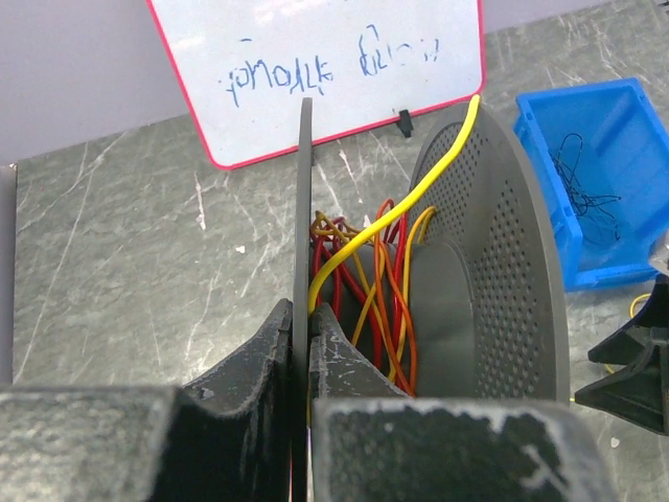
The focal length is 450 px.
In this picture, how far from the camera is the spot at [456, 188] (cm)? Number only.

20.1

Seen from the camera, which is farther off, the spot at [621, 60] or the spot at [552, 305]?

spot at [621, 60]

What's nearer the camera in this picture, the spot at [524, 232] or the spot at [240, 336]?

spot at [524, 232]

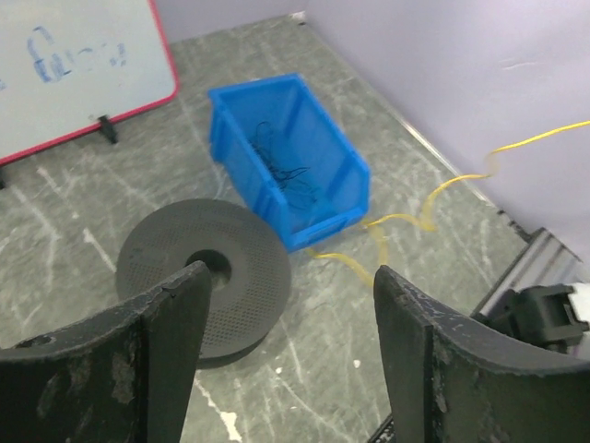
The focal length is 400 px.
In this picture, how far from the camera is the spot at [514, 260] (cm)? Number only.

69.7

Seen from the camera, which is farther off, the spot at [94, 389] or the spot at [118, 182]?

spot at [118, 182]

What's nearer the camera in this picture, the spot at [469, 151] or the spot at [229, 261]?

spot at [229, 261]

